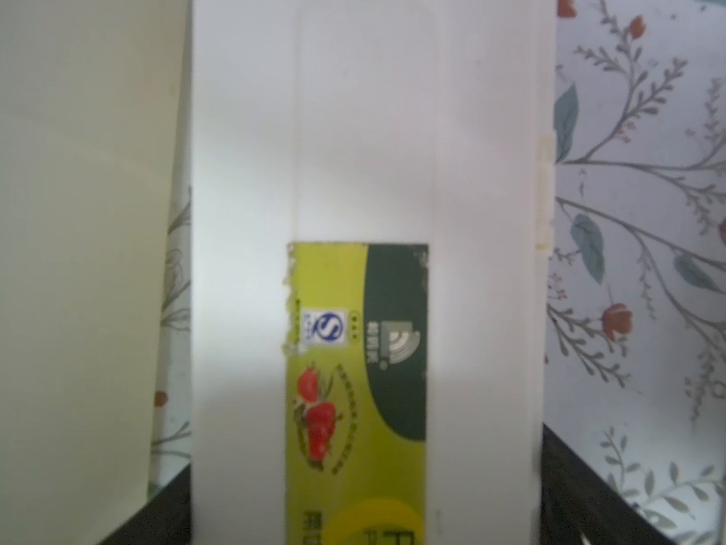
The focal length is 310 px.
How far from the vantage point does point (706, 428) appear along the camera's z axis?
10.2cm

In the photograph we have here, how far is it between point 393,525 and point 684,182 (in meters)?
0.140

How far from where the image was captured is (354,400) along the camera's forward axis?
0.061 meters

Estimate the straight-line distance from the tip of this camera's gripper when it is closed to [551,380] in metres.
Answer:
0.061

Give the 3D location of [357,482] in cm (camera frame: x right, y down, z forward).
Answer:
(-0.1, 3.9, 6.2)

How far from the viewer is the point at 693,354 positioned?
0.101m

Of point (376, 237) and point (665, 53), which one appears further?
point (665, 53)

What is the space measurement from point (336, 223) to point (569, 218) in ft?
0.288

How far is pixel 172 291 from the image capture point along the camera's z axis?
4.06 inches

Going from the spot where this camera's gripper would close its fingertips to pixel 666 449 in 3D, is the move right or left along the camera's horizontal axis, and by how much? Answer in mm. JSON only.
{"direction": "right", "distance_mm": 101}

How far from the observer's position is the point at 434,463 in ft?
0.202

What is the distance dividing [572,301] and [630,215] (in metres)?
0.036

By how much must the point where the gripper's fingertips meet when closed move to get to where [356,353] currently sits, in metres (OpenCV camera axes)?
(-0.009, -0.034, -0.034)

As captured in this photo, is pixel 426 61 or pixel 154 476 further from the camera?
pixel 154 476

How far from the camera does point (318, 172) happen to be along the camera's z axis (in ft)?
0.205

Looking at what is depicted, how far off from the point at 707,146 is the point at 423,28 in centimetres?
11.9

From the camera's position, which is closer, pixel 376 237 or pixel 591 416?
pixel 376 237

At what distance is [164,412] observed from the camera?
10.5 cm

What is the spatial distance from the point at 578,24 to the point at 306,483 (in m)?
0.153

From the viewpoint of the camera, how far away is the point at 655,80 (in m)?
0.100

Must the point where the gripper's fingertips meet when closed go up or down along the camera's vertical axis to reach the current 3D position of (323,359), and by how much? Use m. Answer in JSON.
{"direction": "up", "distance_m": 0.033}

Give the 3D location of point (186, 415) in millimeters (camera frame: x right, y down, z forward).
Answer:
(-57, 44, 105)

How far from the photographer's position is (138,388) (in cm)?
10.3

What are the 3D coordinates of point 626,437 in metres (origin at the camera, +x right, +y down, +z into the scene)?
(0.094, 0.055, 0.102)
